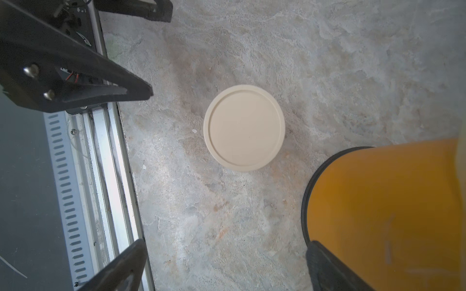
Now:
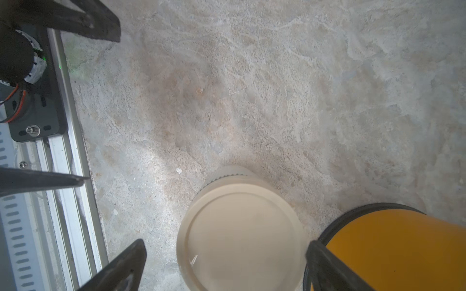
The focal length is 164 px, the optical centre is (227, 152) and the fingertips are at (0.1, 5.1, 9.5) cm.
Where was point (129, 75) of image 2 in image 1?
[154, 60]
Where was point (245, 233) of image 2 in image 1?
[247, 120]
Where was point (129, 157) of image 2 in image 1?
[154, 122]
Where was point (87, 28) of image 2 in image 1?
[151, 12]
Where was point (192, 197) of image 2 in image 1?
[205, 146]
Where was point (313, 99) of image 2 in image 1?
[296, 70]
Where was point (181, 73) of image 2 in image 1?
[194, 57]
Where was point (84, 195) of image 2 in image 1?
[120, 155]
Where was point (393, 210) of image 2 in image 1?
[367, 148]
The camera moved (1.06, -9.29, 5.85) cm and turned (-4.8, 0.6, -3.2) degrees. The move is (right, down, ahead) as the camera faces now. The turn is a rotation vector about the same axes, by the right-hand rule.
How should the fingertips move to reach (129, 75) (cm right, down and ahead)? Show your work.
Same point in image 1: (154, 60)
Lens distortion: small, but non-square pixels can throw off triangulation
Depth by eye ≈ 24.5 cm
Right of the camera ≈ -14.5 cm
Down from the camera ≈ -10.9 cm
Offset = (right, down, depth) − fingertips = (-14.5, -10.9, 24.5) − (0.1, 5.1, 9.5) = (-14.6, -16.0, 15.0) cm
Would closing now pinch that exact spot? no
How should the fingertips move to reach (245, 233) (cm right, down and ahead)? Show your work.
Same point in image 1: (247, 120)
Lens distortion: small
Without the rotation = (247, 120) rotated by (4.8, -0.6, 3.2) degrees = (248, 107)
Shift in y = 107 − 233 = -126 px
Pixels from centre = 107 − 152 = -45 px
Depth = (focal length × move down − pixels from centre × move ahead) / shift = (164 × (-9.29) − (-45) × 5.85) / (-126) = (-1523.56 − (-263.25)) / (-126) = -1260.31 / (-126) = 10.0 cm
Right of the camera ≈ 1.1 cm
Down from the camera ≈ 4.6 cm
Offset = (right, down, depth) − fingertips = (1.1, 4.6, 10.0) − (0.1, 5.1, 9.5) = (1.0, -0.5, 0.5) cm
Would closing now pinch that exact spot? maybe
